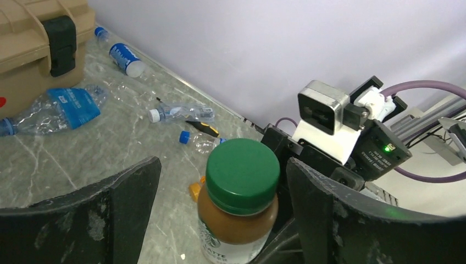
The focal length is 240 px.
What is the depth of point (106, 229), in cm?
8.7
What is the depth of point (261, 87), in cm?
72.1
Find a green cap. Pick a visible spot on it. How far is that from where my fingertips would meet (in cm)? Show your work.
Where the fingertips would meet: at (222, 161), depth: about 14.9 cm
Green cap: at (243, 166), depth: about 12.0 cm
Forward = object depth - fingertip depth = 12.0 - 14.9 = -2.9 cm
Right of the fingertips: about 1.2 cm
Down from the fingertips: about -0.1 cm
Straight-line distance = sqrt(forward^2 + right^2 + down^2) = sqrt((-2.9)^2 + 1.2^2 + (-0.1)^2) = 3.1 cm
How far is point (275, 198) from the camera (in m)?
0.14
